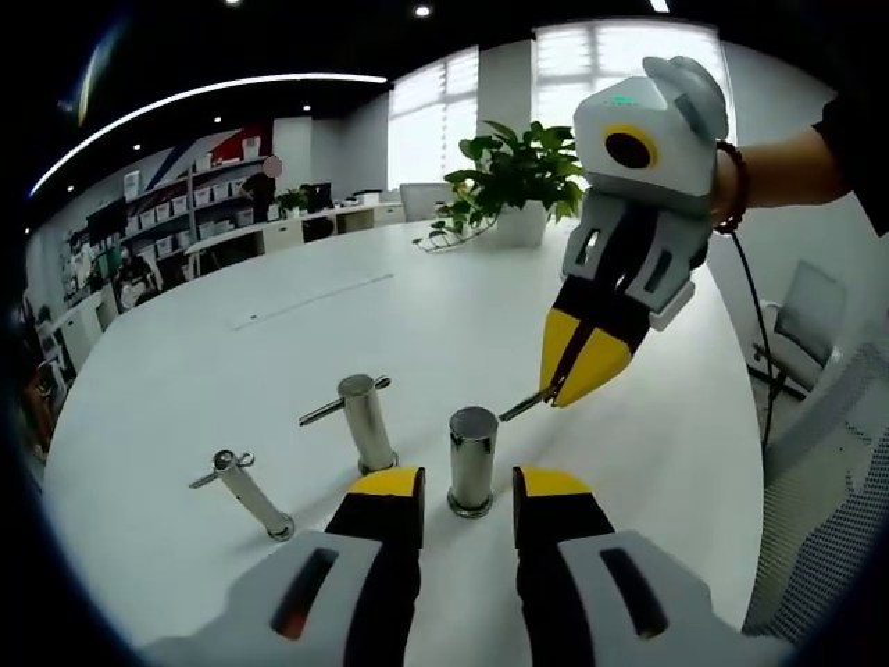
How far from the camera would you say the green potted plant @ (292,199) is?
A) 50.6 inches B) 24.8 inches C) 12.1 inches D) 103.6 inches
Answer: D
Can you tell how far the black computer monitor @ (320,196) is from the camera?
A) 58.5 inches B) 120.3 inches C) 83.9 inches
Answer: B
